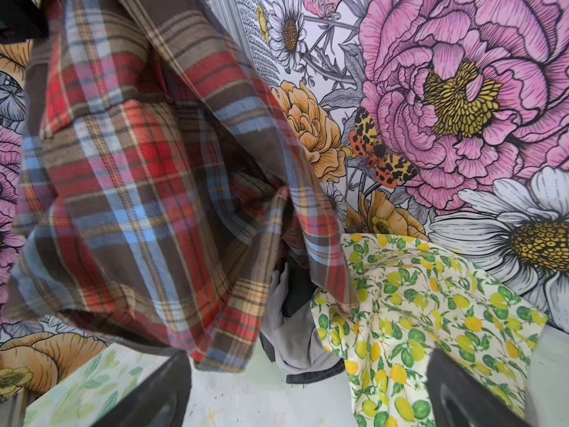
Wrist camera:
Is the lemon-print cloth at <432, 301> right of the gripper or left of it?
From what I can see, right.
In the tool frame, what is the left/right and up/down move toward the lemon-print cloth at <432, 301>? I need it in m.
The gripper should go 0.194 m right and 0.175 m down.
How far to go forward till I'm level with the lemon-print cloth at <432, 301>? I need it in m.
The lemon-print cloth at <432, 301>: 0.215 m.
